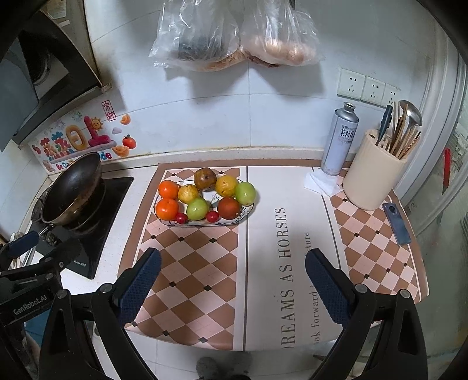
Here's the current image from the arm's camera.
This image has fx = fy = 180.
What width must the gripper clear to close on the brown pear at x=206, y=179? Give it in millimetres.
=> 60 mm
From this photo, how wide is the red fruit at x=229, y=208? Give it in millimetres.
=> 55 mm
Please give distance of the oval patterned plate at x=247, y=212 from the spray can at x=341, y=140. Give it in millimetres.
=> 341 mm
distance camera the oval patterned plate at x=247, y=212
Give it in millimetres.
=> 440 mm
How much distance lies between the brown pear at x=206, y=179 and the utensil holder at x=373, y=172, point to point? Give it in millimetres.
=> 437 mm
